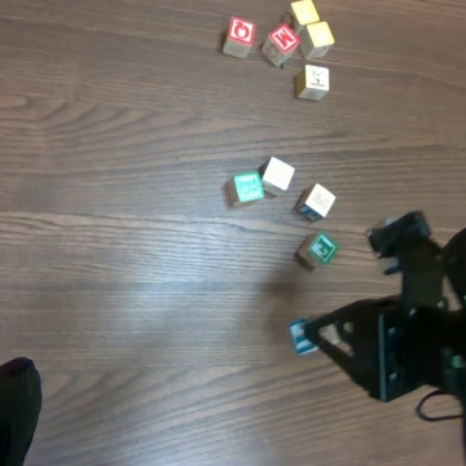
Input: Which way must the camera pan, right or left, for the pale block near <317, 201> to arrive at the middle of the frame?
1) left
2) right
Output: 2) right
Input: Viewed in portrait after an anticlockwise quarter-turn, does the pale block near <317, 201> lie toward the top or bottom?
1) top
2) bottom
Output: 1) top
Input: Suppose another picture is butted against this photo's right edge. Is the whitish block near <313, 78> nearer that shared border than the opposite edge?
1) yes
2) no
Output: 1) yes
